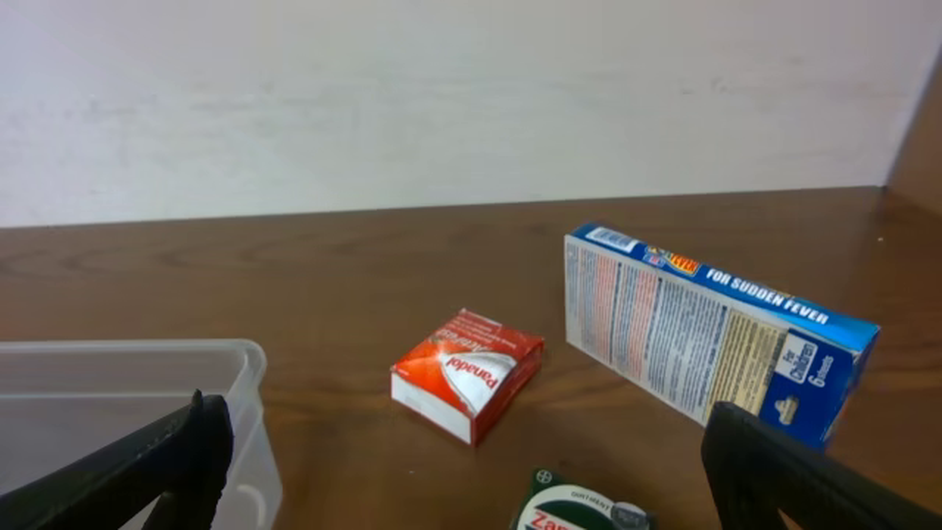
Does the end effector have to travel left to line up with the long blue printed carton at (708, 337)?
no
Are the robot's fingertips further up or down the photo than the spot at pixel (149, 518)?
up
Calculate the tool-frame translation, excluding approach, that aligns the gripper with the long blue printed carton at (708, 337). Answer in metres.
right: 0.136 metres, down: 0.079 metres
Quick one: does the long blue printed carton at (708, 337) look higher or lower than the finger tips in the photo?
higher
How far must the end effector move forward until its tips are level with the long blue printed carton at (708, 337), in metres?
around 0.156 metres
